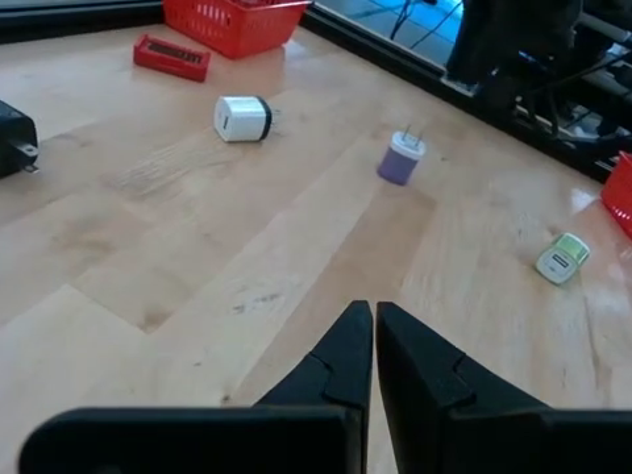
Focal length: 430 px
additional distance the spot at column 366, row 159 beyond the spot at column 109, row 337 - 8 inches.
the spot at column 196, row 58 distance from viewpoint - 15 inches.
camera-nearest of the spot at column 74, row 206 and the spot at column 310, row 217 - The spot at column 74, row 206.
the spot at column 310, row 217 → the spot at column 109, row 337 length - 6 inches.
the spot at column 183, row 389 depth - 7 inches.
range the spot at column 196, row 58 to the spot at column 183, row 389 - 12 inches.
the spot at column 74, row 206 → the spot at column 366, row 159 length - 9 inches.
